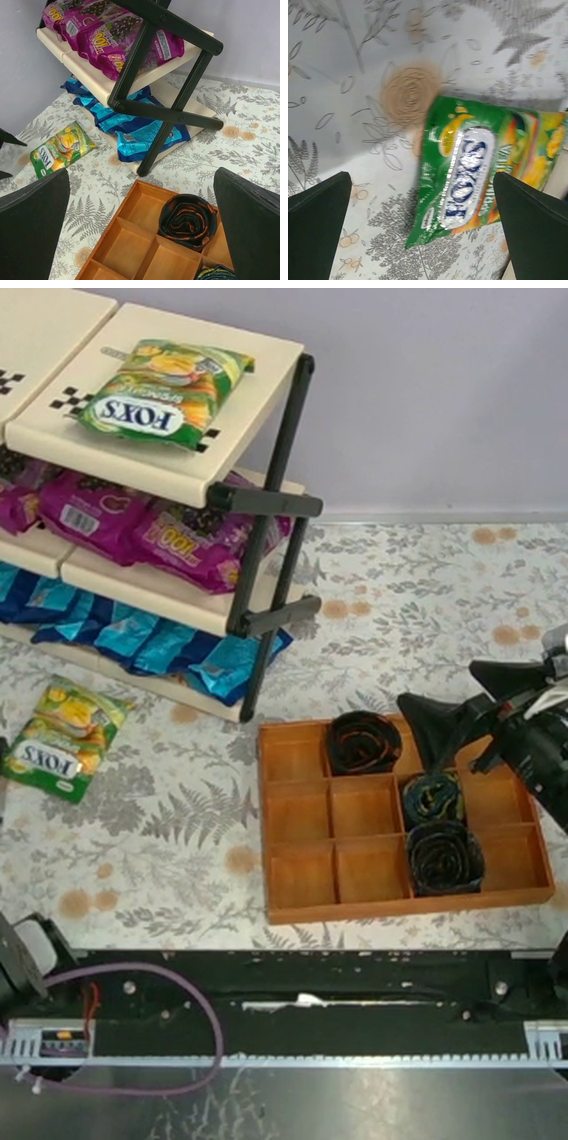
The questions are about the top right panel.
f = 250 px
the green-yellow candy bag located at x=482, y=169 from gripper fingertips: 0.07m
